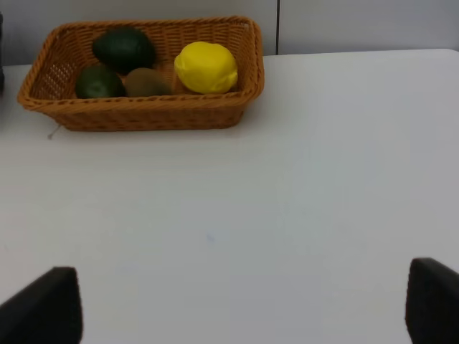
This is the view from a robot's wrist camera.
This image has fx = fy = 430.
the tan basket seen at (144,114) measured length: 29.9 centimeters
